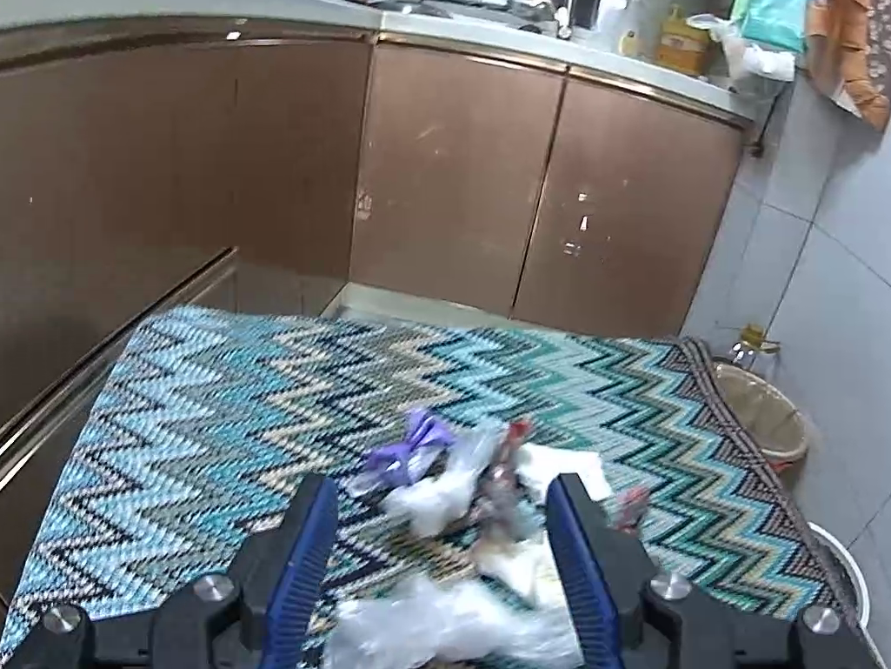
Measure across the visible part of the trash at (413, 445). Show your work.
Physical size ≈ 7.0 cm
Edges: (371, 492), (438, 419)
Size in the image = √((438 - 371)² + (492 - 419)²) = 99 px
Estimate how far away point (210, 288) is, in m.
0.698
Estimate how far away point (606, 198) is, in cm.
117.9
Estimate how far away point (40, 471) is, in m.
0.393
